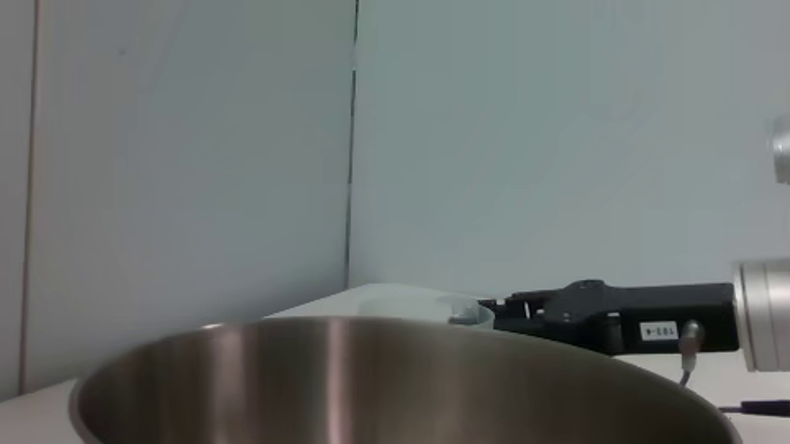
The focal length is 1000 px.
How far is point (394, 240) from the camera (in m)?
0.93
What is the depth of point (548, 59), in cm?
84.7
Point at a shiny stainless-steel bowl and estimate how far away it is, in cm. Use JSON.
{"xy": [399, 398], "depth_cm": 42.8}
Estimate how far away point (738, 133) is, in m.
0.77
